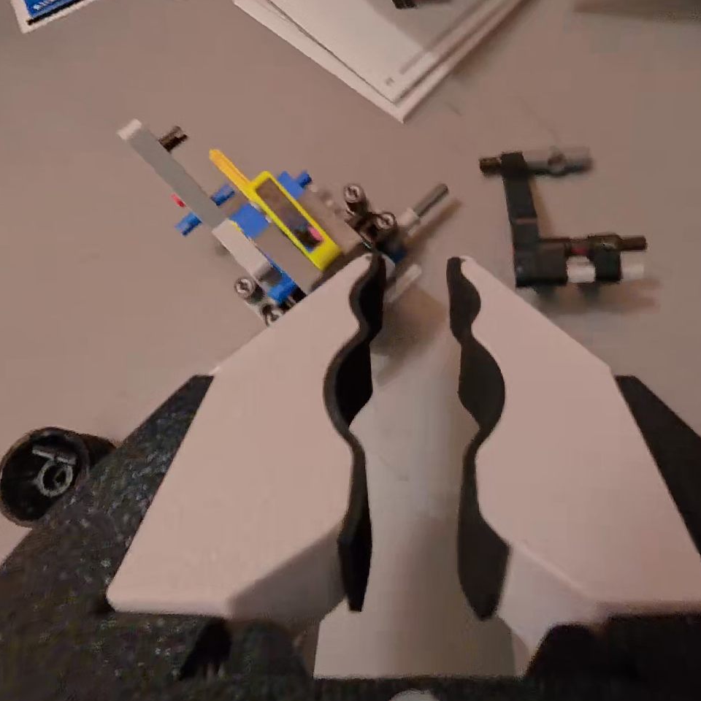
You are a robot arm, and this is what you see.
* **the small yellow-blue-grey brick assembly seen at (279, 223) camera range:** 175 mm
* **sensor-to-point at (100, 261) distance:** 241 mm
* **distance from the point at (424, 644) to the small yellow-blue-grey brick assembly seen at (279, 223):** 133 mm
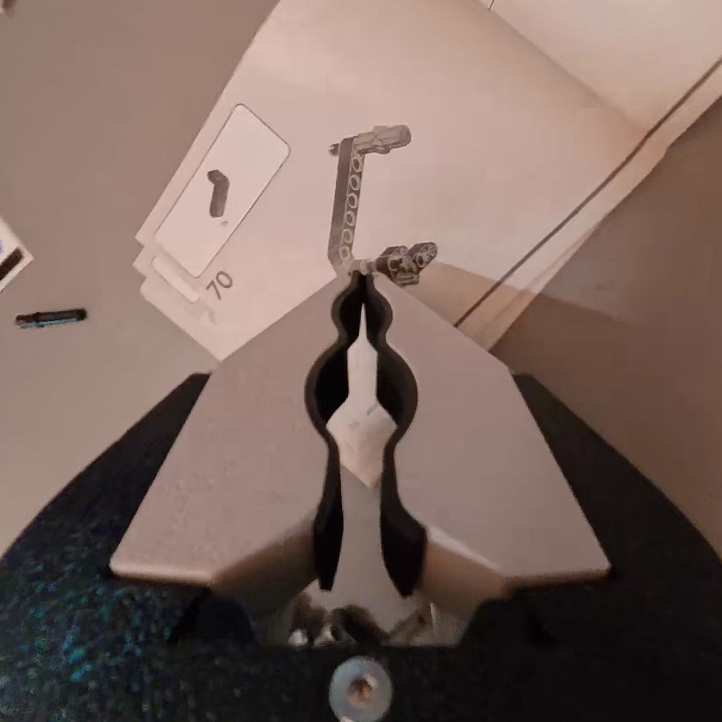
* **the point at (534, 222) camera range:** 154 mm
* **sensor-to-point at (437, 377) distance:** 97 mm
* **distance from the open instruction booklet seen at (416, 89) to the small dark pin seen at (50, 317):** 146 mm
